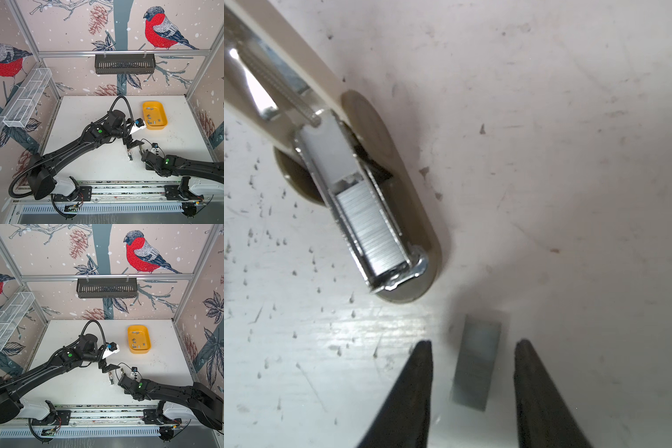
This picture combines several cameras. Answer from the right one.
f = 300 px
Query: To grasp the loose staple strip at pixel (476,363), what opening width is needed? Roughly is fine.
Result: 13mm
Query: Sanity check: how long is the loose staple strip at pixel (476,363) really? Roughly is fine.
Result: 30mm
